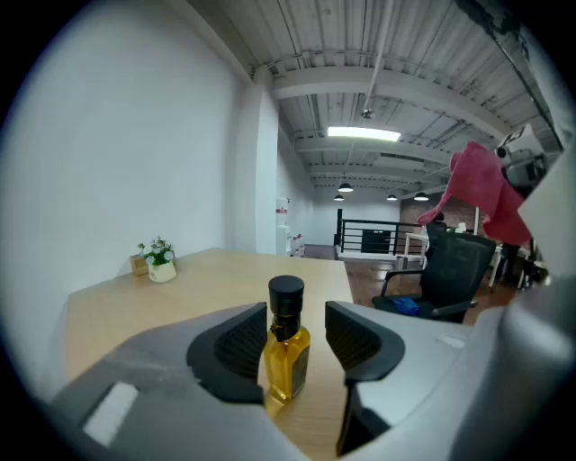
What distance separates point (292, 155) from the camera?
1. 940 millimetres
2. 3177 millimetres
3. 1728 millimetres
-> 2
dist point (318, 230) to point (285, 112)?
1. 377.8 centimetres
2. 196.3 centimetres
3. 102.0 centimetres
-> 1
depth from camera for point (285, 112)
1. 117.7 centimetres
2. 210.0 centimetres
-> 2
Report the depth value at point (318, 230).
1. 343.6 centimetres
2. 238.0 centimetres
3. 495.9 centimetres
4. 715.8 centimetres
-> 3
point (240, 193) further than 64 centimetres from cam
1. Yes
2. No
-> 1
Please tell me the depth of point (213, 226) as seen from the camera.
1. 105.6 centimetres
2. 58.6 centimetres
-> 1
